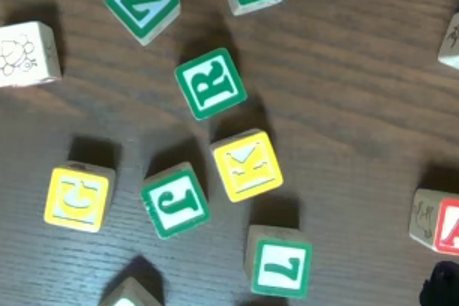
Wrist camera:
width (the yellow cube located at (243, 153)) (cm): 3.0
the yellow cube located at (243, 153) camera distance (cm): 25.6
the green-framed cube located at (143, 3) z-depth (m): 0.252
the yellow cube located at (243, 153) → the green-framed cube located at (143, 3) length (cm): 9.4
